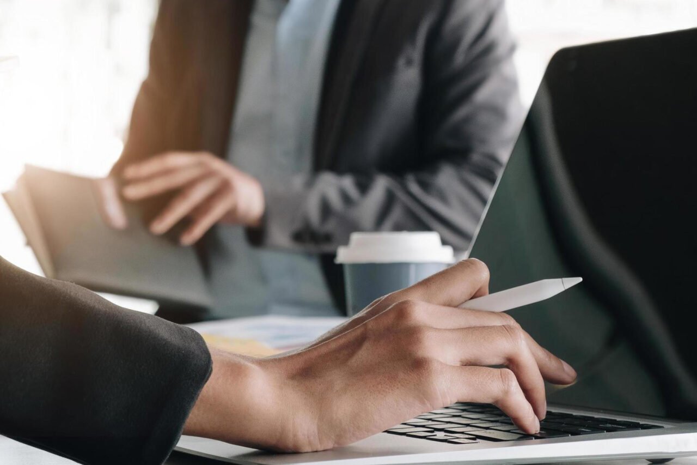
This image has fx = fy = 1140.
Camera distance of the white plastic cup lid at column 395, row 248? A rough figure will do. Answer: 98 centimeters
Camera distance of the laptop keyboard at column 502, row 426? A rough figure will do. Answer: 74 centimeters
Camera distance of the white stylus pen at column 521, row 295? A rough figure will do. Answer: 72 centimeters
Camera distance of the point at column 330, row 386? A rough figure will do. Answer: 69 centimeters
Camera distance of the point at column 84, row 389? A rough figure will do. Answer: 63 centimeters
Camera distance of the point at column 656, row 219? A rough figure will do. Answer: 77 centimeters
